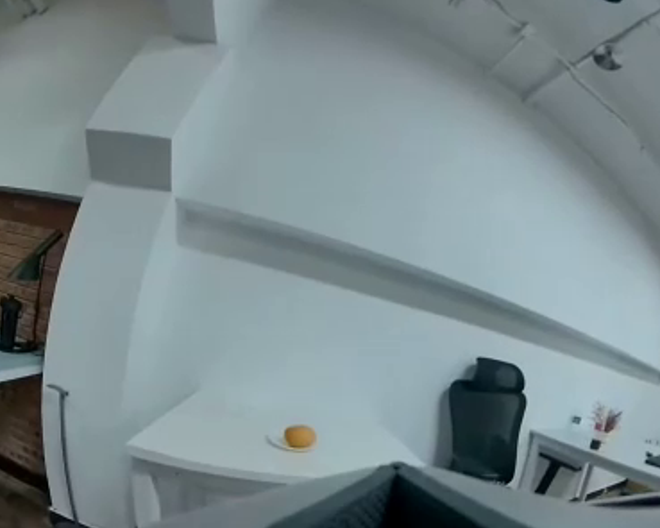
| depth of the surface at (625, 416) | 1.37 m |
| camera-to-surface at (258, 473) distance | 0.49 m |
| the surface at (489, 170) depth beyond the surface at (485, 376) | 0.24 m |
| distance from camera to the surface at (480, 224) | 1.25 m |
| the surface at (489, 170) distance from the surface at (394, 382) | 1.26 m |
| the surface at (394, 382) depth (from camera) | 1.15 m |
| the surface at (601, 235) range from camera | 1.50 m |
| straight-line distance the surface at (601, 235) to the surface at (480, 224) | 1.37 m |
